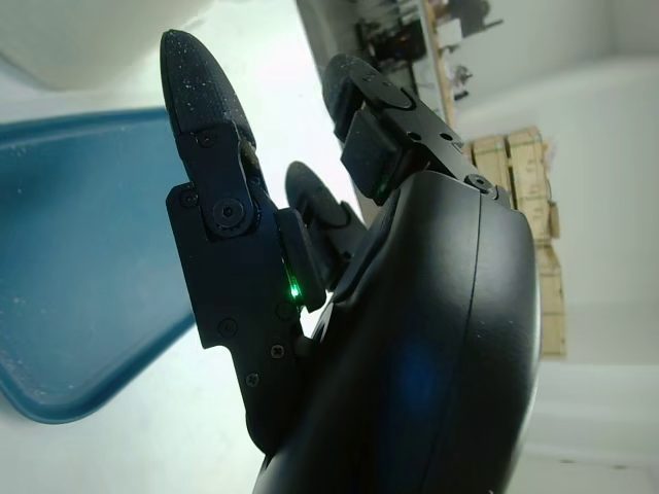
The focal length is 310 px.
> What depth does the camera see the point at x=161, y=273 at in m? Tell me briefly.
The camera is 0.25 metres from the point at x=161, y=273.
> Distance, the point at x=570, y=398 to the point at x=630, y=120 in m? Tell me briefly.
About 2.65 metres apart.
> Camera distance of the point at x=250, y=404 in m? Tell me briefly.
0.07 metres from the camera.
